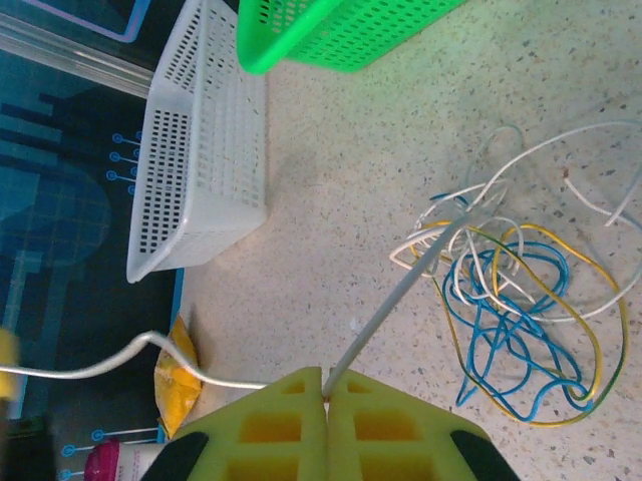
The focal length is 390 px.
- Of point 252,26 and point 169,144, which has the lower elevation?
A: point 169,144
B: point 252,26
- A
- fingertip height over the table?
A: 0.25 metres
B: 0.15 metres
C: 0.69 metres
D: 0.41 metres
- B
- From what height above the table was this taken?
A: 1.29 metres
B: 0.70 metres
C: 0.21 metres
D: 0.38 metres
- C
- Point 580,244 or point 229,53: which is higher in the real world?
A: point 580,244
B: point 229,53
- B
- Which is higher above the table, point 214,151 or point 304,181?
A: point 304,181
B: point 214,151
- B
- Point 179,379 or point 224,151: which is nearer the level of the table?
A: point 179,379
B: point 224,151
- A
